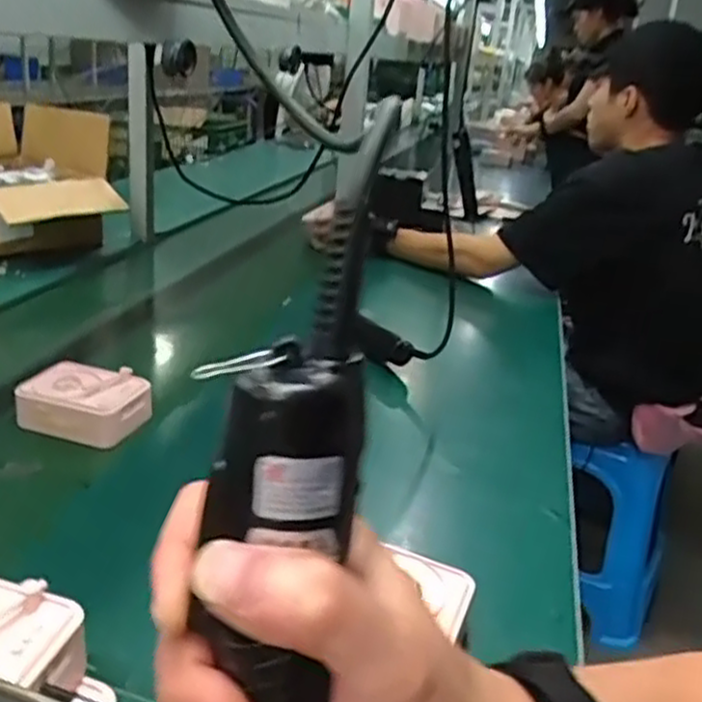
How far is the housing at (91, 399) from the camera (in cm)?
84.8
